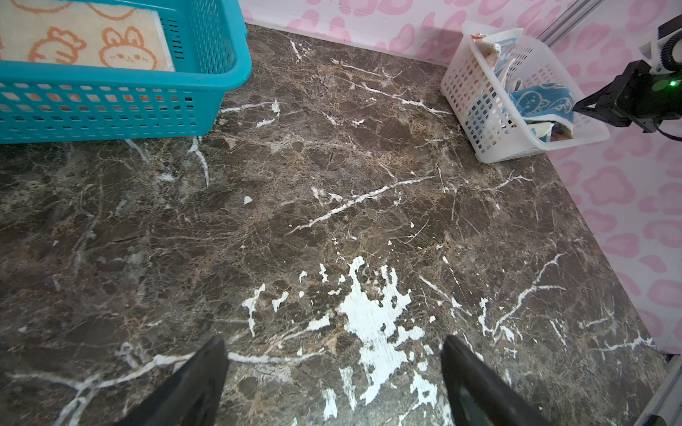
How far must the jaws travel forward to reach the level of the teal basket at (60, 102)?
Around 131 mm

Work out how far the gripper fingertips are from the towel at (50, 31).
Around 384 mm

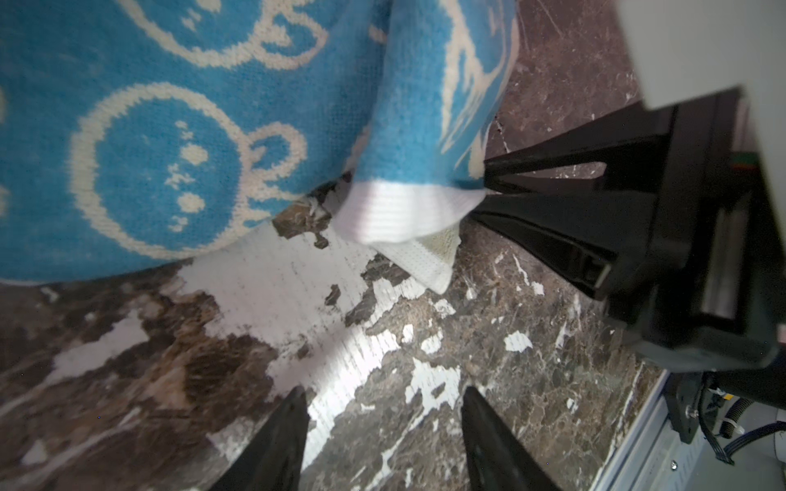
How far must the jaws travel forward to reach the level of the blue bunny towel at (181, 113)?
Around 30 mm

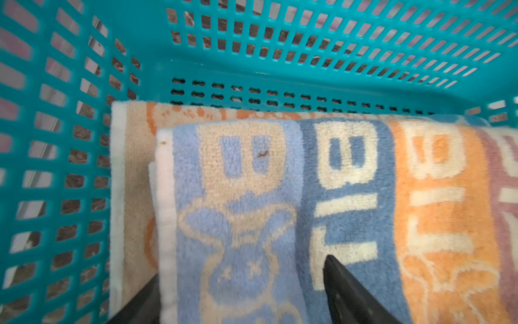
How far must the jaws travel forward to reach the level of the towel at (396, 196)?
Around 22 mm

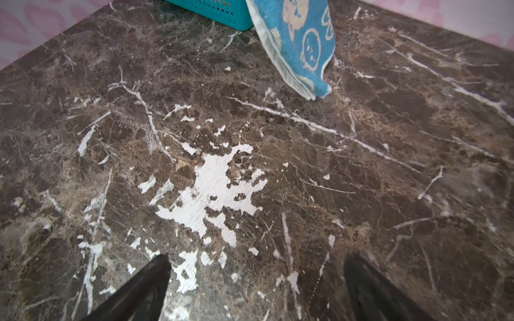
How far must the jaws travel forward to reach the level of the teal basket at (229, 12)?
Around 326 mm

